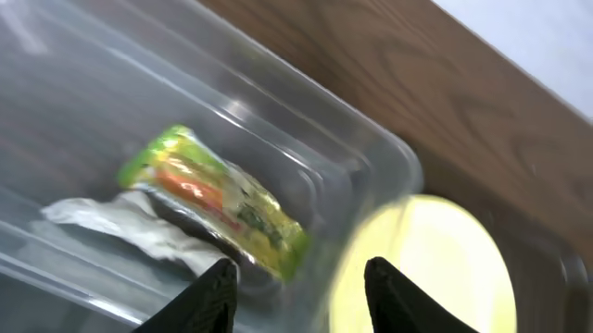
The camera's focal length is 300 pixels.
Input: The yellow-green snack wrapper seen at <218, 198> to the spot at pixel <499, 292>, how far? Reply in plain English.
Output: Measured in 3D, the distance from the yellow-green snack wrapper seen at <218, 198> to the spot at pixel <499, 292> is 10.6 inches.
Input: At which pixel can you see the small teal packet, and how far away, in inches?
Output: I don't see the small teal packet anywhere in the frame.
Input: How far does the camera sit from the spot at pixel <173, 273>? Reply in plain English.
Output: The range from the camera to the spot at pixel <173, 273> is 7.9 inches.
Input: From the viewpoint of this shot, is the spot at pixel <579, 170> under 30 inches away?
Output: yes
